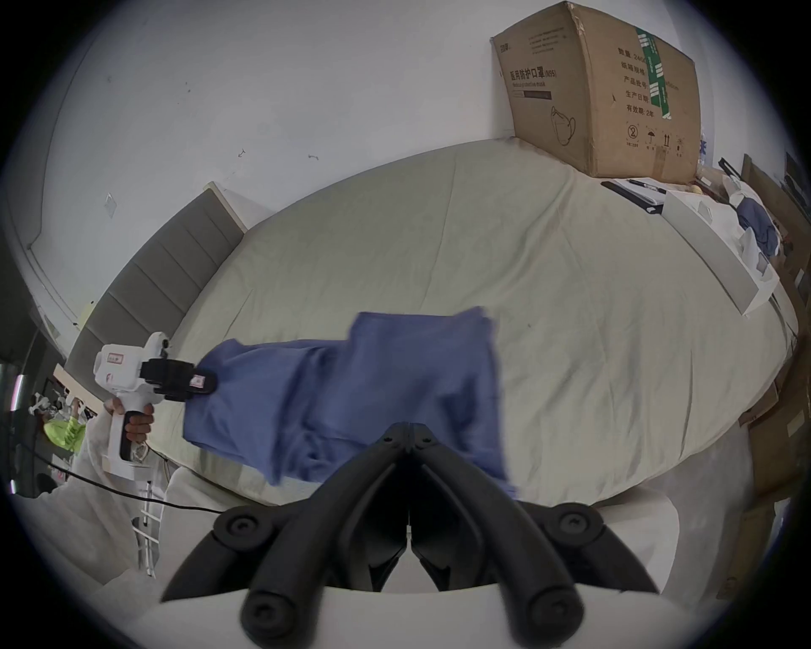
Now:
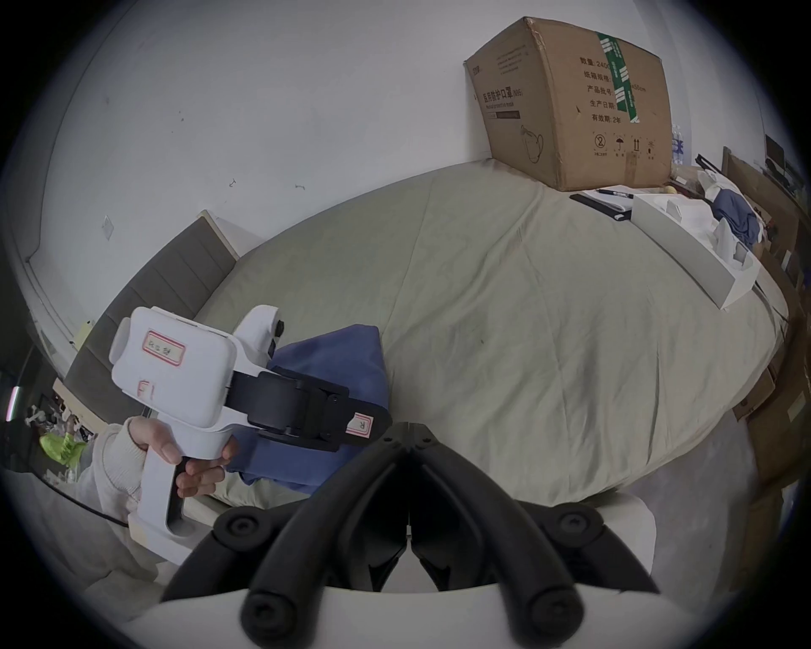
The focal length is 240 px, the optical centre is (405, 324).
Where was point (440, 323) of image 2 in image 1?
[483, 303]
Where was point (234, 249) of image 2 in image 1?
[242, 221]
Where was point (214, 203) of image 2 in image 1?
[221, 174]
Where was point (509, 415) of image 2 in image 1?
[560, 404]
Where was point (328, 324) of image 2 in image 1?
[354, 299]
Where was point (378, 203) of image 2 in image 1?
[398, 175]
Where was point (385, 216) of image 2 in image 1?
[408, 188]
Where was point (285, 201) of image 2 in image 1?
[297, 172]
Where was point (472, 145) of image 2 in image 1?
[496, 123]
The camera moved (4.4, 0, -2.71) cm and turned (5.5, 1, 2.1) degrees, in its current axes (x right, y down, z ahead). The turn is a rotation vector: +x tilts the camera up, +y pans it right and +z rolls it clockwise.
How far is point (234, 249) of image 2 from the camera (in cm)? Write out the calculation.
Match in image 1: (242, 221)
Lens distortion: too large to triangulate
Depth by eye ≈ 117.6 cm
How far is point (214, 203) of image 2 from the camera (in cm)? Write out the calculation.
Match in image 1: (221, 174)
Lens distortion: too large to triangulate
Depth by eye ≈ 95.8 cm
